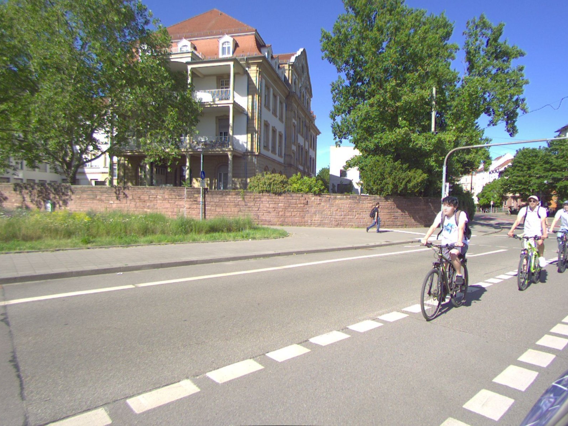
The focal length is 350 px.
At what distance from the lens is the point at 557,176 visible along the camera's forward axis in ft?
219

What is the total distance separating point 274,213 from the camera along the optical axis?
2342 cm

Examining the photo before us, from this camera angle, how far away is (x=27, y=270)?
7.49 m

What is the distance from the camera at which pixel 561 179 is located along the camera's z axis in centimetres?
6801

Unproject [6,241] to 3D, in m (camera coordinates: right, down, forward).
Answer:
(-8.38, 0.83, 10.57)

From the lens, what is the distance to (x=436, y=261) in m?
5.29

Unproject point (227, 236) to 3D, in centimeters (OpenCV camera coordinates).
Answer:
(-226, 90, 1414)

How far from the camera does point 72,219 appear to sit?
12697 mm

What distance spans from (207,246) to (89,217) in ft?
16.0

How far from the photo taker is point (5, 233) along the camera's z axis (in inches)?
421

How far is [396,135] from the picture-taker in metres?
23.7

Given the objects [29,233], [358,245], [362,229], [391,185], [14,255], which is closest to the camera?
[14,255]

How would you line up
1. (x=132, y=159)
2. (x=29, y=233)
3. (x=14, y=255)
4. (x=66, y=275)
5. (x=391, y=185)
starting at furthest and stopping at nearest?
1. (x=132, y=159)
2. (x=391, y=185)
3. (x=29, y=233)
4. (x=14, y=255)
5. (x=66, y=275)

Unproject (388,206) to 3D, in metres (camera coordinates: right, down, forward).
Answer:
(7.60, -0.47, 25.72)

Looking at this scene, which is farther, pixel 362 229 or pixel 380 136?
pixel 380 136

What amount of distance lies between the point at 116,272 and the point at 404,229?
65.8 feet

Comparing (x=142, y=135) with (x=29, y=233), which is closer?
(x=29, y=233)

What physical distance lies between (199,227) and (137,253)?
4.89 m

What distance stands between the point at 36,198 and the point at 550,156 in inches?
3220

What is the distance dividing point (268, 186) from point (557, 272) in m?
16.6

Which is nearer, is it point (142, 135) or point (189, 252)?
point (189, 252)

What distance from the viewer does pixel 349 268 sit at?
9.20 metres

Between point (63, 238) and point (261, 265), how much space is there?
700cm
